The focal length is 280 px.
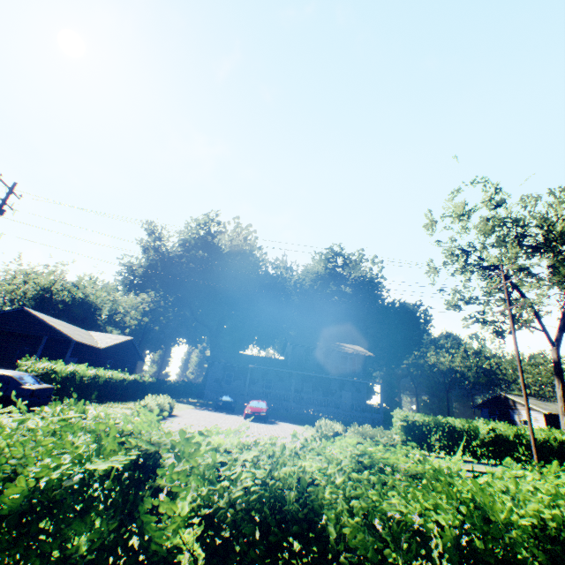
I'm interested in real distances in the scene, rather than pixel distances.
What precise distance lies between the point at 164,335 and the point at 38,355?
52.7 m

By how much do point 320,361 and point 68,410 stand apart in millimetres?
36570

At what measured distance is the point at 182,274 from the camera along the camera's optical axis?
172 ft

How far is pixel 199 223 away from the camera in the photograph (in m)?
55.0

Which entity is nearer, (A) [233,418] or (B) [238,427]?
(B) [238,427]

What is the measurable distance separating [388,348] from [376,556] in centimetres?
6770

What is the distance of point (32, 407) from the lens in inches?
493

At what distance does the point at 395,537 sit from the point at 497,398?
51.7 m

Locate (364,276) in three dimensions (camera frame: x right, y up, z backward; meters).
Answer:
(18.61, 1.31, -64.38)

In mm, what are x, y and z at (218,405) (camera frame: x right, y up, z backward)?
(-6645, -12785, -29328)

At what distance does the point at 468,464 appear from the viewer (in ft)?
49.1

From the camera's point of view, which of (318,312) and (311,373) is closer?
(311,373)

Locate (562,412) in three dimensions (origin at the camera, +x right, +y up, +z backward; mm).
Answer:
(20371, -9464, -20531)

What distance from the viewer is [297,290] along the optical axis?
6456 centimetres

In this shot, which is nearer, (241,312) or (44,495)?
(44,495)

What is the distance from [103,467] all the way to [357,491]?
144 cm

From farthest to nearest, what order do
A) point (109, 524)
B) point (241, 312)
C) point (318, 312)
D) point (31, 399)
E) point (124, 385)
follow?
point (318, 312) > point (241, 312) > point (124, 385) > point (31, 399) > point (109, 524)

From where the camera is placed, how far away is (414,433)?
17203 millimetres

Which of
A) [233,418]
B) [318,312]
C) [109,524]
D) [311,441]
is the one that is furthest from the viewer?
[318,312]

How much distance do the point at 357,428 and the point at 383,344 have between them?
50.4m

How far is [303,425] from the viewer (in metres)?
26.6

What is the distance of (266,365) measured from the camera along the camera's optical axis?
103ft

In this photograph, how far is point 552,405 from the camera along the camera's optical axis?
3619 cm
